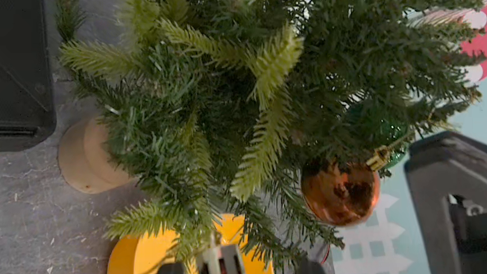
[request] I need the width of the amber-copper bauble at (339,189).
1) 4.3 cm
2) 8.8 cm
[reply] 1
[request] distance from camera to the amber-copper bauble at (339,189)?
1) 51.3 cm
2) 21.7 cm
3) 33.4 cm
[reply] 2
